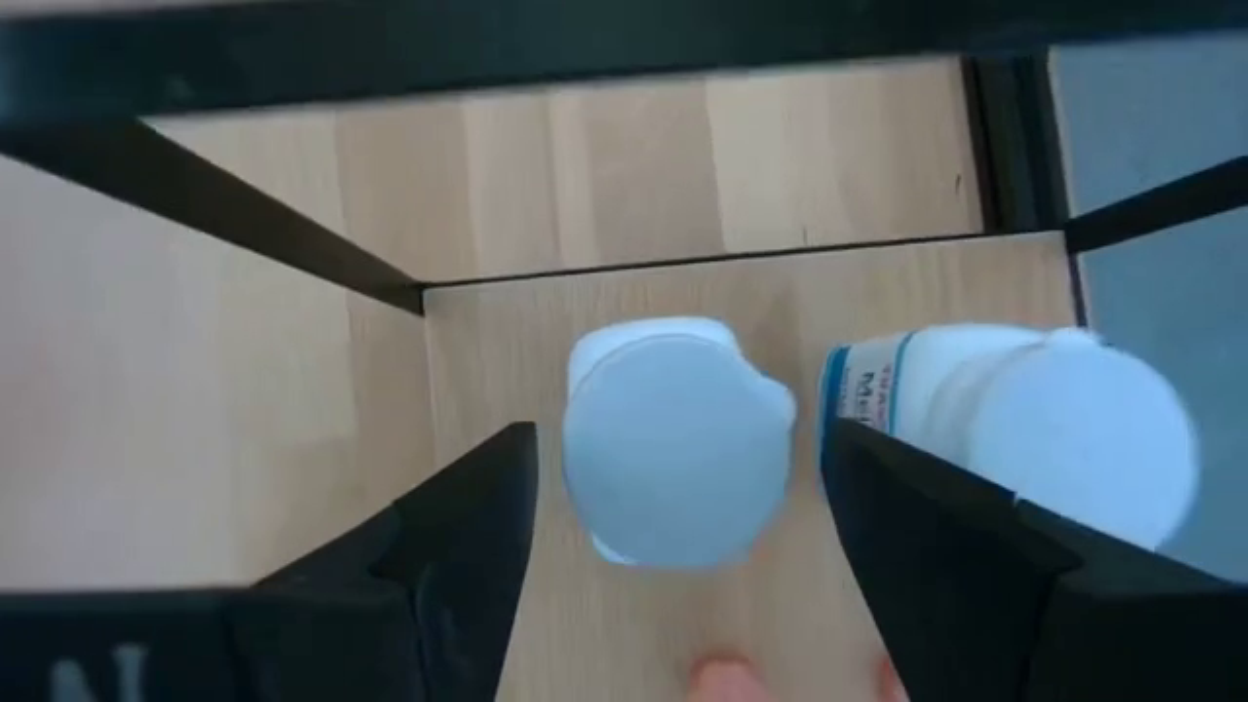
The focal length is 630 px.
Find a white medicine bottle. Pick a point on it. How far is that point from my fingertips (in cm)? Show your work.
Where the fingertips would meet: at (681, 453), depth ≈ 10.9 cm
White medicine bottle: at (673, 439), depth ≈ 10.5 cm
Ahead = object depth - fingertip depth = 10.5 - 10.9 = -0.4 cm
Right of the fingertips ≈ -0.2 cm
Down from the fingertips ≈ -0.3 cm
Distance = √(ahead² + right² + down²) = √((-0.4)² + (-0.2)² + (-0.3)²) = 0.5 cm
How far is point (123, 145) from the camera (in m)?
0.073
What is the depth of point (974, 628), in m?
0.068
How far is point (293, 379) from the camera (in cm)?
23.2
